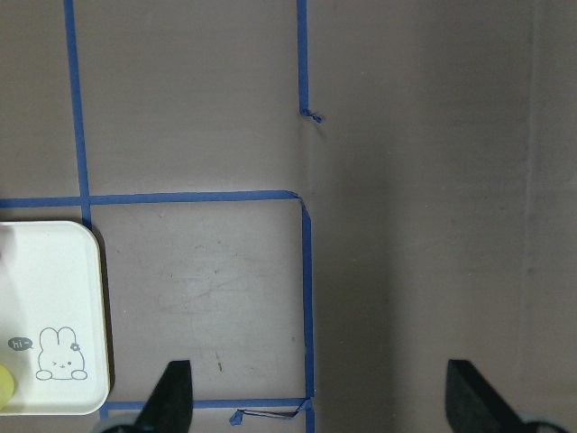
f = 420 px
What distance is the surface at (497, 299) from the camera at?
Roughly 465 mm.
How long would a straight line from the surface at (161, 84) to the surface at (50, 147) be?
I get 139 mm.
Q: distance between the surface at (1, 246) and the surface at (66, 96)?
My estimate is 181 mm.
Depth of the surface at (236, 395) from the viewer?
482 mm, roughly.
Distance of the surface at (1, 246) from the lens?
Depth: 461 mm.
